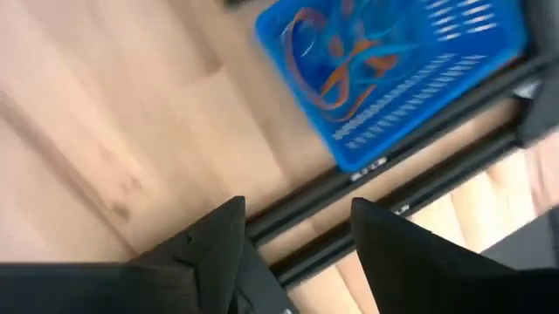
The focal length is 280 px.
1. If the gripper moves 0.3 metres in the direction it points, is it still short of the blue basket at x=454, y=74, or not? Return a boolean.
False
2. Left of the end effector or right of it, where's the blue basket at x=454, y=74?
Right.
